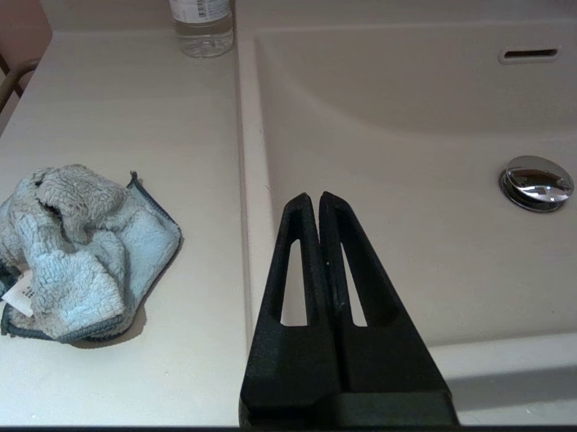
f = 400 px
For my lab report, what is the width of the towel at <69, 252>, in centimetres? About 14.6cm.
Compare the depth of the towel at <69, 252> and the counter at <133, 121>. Which is farther? The counter.
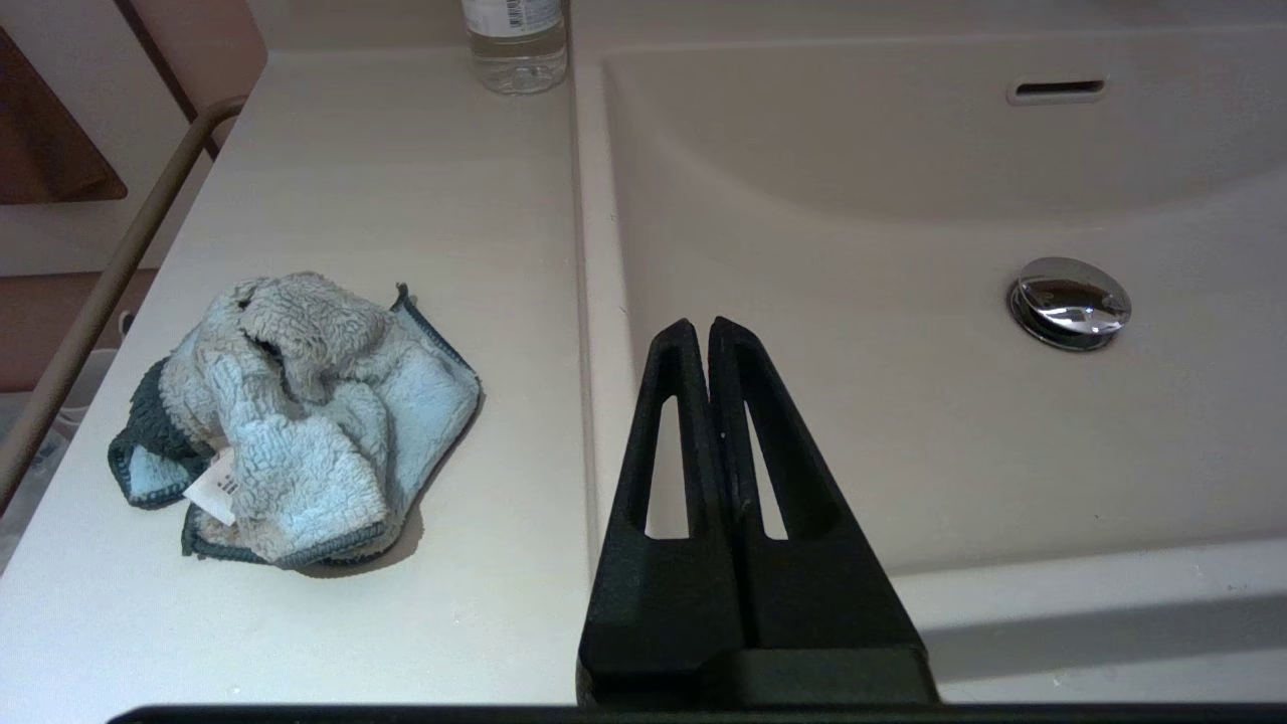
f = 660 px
For my lab report, what is the width of the light blue-grey towel at <292, 417>, in centimetres? About 14.3cm.
Compare the depth of the light blue-grey towel at <292, 417> and the chrome drain plug at <1069, 302>. Which is farther? The chrome drain plug.
